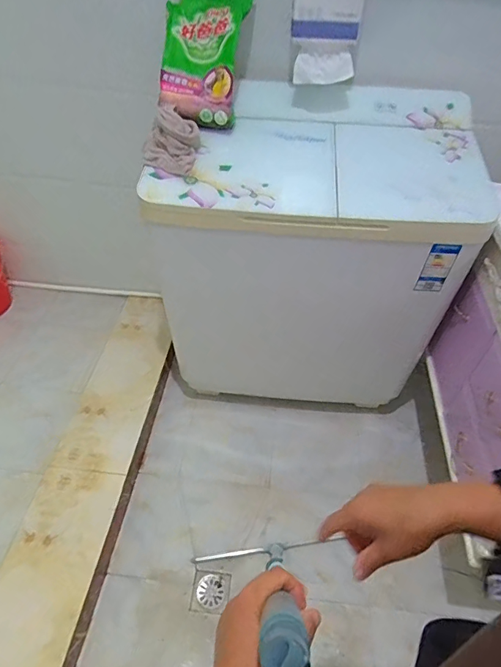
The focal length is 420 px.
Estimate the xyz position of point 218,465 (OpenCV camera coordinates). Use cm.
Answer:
(-10.7, 44.3, 140.9)

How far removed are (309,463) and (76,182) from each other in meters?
1.390

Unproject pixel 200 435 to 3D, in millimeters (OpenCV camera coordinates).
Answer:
(-175, 357, 1470)

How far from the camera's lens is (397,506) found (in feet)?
1.305

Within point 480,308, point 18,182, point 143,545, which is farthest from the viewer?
point 18,182

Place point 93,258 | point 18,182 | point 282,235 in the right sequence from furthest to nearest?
point 93,258 → point 18,182 → point 282,235

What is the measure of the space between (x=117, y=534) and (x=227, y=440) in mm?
448

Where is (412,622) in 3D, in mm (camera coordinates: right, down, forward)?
(420, 751, 1076)

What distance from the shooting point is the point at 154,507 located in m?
1.294

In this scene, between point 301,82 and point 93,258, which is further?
point 93,258

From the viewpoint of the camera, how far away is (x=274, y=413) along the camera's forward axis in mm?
1510

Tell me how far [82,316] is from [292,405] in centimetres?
97.3

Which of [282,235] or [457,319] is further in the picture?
[457,319]

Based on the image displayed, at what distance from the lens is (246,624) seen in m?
0.341

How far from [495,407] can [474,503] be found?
1.930 ft

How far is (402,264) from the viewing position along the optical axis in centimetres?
96.5

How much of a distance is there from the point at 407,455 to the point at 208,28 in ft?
4.594

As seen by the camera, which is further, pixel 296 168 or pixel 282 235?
pixel 296 168

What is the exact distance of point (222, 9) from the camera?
1.017 meters

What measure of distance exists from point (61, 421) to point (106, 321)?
51.7 cm

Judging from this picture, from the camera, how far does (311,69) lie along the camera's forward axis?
1057 millimetres

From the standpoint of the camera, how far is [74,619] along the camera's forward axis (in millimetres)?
1052

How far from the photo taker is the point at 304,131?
1072 millimetres
